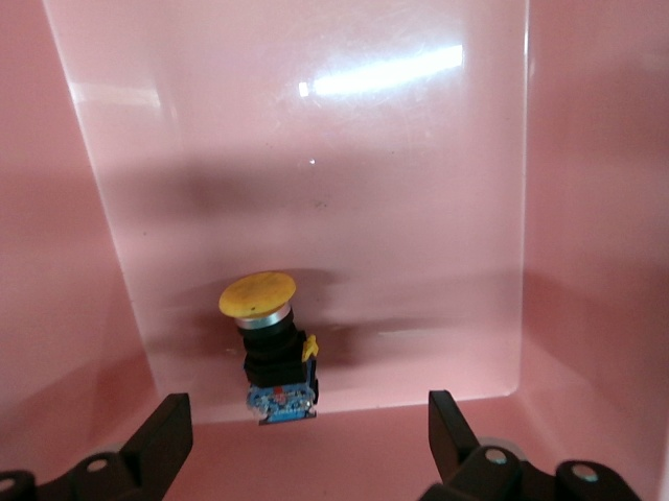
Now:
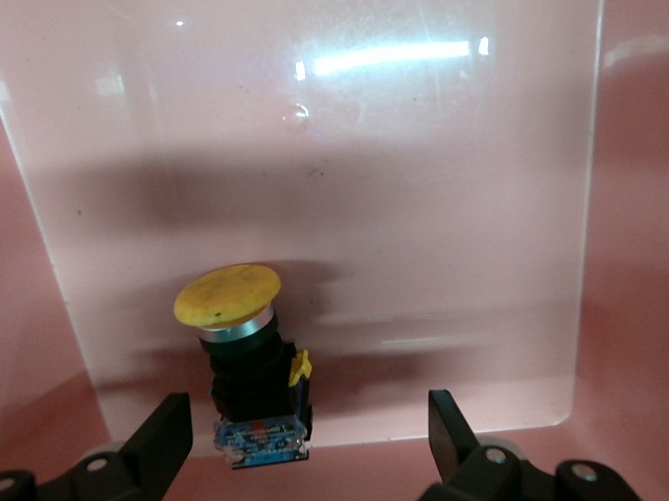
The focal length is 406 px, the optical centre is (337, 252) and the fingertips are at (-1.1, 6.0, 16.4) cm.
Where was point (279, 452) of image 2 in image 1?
[294, 411]
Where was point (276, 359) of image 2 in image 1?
[292, 342]
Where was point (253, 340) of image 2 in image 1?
[276, 328]
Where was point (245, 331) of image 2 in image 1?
[270, 321]
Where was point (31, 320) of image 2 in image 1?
[105, 300]
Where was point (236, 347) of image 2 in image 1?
[264, 332]
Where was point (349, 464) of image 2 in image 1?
[347, 423]
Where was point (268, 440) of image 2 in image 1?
[286, 402]
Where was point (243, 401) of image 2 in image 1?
[267, 372]
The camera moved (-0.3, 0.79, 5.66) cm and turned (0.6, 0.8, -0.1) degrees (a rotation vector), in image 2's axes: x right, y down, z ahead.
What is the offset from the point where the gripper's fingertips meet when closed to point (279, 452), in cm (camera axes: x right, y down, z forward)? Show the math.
Same point in image 1: (294, 411)
Lens distortion: small
Without the rotation = (294, 411) rotated by (-0.6, -0.8, 0.1) degrees = (288, 416)
Parallax in y = 416 - 452 = -36 px
Pixels from centre = 416 - 252 = 164 px
Depth = (focal length * move down - pixels from centre * move ahead) / parallax = (406 * 0.79 - 164 * 5.66) / (-36) = (320.74 - 928.24) / (-36) = -607.5 / (-36) = 16.9 cm
Right of the camera = (x - centre x) * depth / focal length = (279 - 337) * 16.9 / 406 = -2.4 cm
Down from the camera = (y - centre y) * depth / focal length = (452 - 252) * 16.9 / 406 = 8.3 cm
Offset = (right, down, depth) - fingertips = (-2.4, 8.3, 16.9) - (-1.1, 6.0, 16.4) = (-1.3, 2.3, 0.5) cm
If I closed now, would that point be between the fingertips? no
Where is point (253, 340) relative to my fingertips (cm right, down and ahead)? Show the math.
Same point in image 1: (276, 328)
Lens distortion: small
Without the rotation = (276, 328) rotated by (-0.6, -0.8, 0.1) degrees = (270, 332)
Parallax in x = 270 - 253 = 17 px
Pixels from centre = 270 - 337 = -67 px
Depth = (focal length * move right - pixels from centre * move ahead) / parallax = (406 * (-0.3) - (-67) * 5.66) / 17 = (-121.8 - (-379.22)) / 17 = 257.42 / 17 = 15.1 cm
Right of the camera = (x - centre x) * depth / focal length = (253 - 337) * 15.1 / 406 = -3.1 cm
Down from the camera = (y - centre y) * depth / focal length = (340 - 252) * 15.1 / 406 = 3.3 cm
Offset = (right, down, depth) - fingertips = (-3.1, 3.3, 15.1) - (-1.1, 6.0, 16.4) = (-2.0, -2.7, -1.3) cm
If I closed now, would that point be between the fingertips? no
